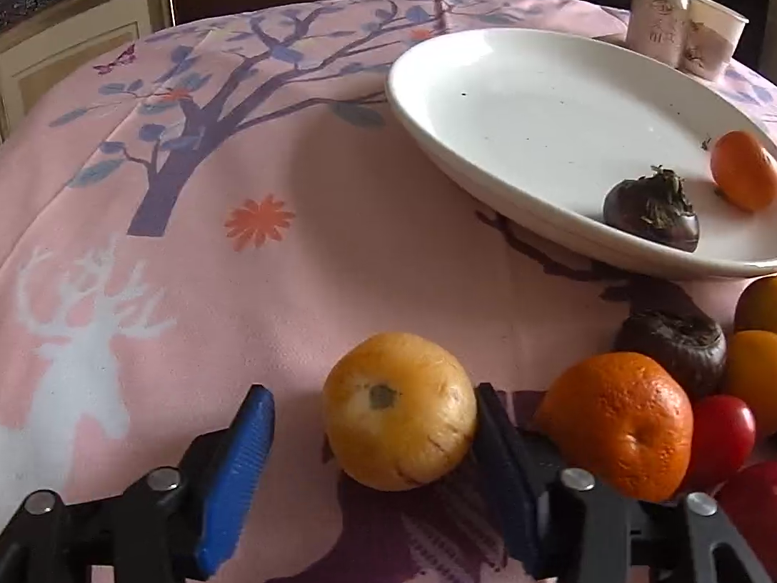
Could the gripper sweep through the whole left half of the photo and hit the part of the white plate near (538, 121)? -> No.
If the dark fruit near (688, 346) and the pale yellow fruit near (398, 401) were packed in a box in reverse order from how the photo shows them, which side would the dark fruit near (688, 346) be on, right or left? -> Left.
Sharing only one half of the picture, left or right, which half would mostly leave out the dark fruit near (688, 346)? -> Left.
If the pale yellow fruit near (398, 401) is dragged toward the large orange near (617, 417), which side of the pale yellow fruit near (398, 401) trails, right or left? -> Left.
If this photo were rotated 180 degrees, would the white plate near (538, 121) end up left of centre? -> Yes.
